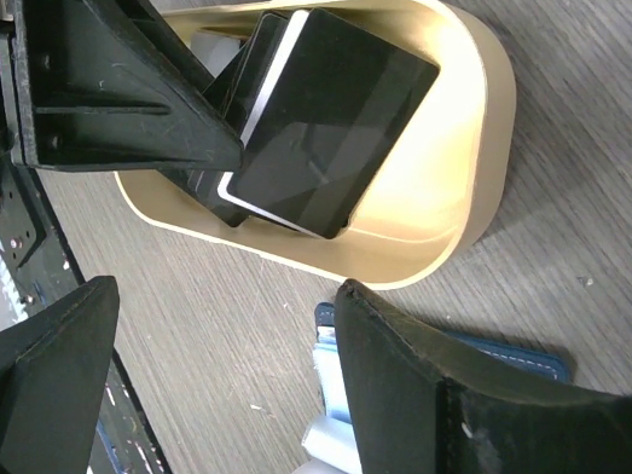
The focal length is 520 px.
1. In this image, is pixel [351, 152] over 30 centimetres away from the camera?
no
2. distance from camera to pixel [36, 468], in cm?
8.4 centimetres
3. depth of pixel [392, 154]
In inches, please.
8.7 inches
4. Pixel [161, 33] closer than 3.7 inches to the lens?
no
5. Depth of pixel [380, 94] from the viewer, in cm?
20.7 centimetres
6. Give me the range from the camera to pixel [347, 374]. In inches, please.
5.3 inches
